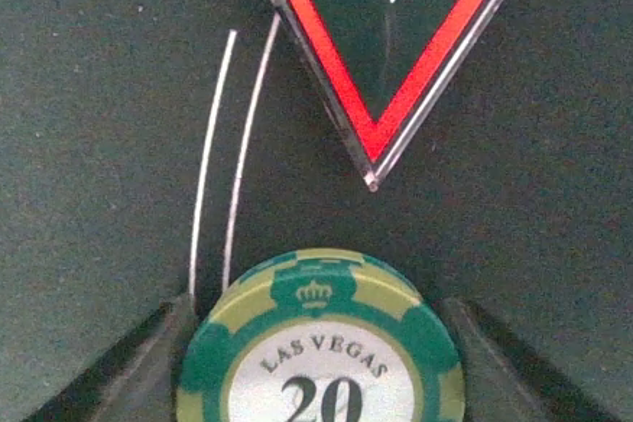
Query: Suppose the image were accidentally flipped left-to-right. On which side of centre would the red triangle then be, left or right?
Result: left
Query: Is the strip of image to the left of the red triangle narrower than the strip to its right?
Result: no
Query: Which is nearer to bumping into the bottom border of the picture: the green chip at (324, 369) or the red triangle?
Result: the green chip
